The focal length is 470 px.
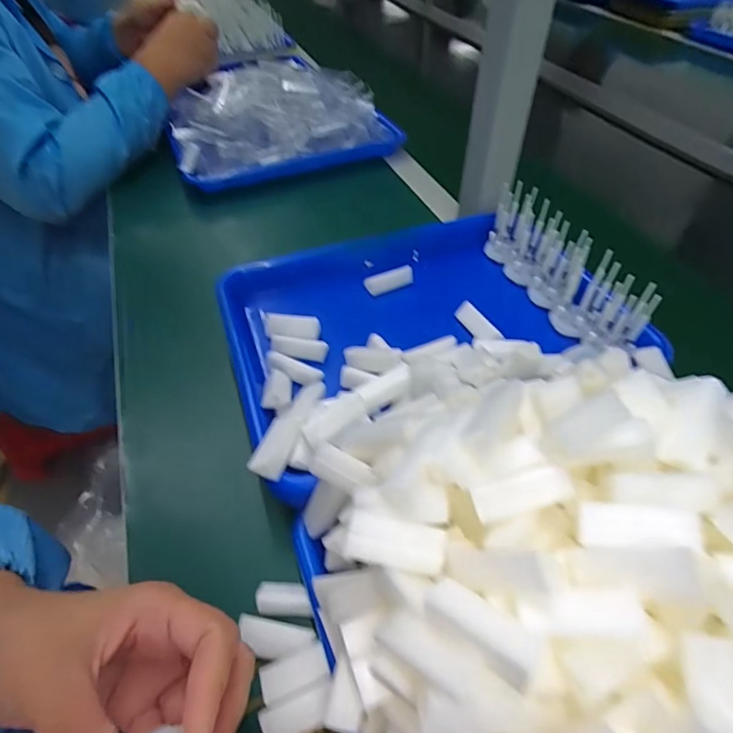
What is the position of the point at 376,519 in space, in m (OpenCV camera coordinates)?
(0.004, 0.070, 0.215)

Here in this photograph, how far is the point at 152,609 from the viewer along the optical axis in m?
0.215

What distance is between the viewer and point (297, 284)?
466 millimetres

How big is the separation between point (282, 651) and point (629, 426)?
0.224 meters

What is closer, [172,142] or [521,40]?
[521,40]

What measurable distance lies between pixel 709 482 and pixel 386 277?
31.4cm

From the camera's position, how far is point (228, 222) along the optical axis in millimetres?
656

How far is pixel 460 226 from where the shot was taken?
0.504m

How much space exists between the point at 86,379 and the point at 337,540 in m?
0.847

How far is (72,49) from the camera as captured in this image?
0.950 meters

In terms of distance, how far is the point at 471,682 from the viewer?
0.569 feet

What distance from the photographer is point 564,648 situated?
187 millimetres

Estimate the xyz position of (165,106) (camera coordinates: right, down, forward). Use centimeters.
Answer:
(-31.3, -40.5, 73.2)

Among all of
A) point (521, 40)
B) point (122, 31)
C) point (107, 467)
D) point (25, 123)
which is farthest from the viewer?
point (107, 467)

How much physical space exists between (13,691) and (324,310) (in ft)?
1.191

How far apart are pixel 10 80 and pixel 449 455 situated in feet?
2.454

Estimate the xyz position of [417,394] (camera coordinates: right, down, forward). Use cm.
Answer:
(3.5, 1.9, 32.1)

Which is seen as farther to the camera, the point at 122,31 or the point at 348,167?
the point at 122,31

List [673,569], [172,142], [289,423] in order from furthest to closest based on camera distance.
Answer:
[172,142]
[289,423]
[673,569]

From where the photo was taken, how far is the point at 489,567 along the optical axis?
0.656 feet

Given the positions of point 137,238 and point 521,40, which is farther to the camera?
point 137,238

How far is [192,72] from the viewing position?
0.835 metres

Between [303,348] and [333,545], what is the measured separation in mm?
174
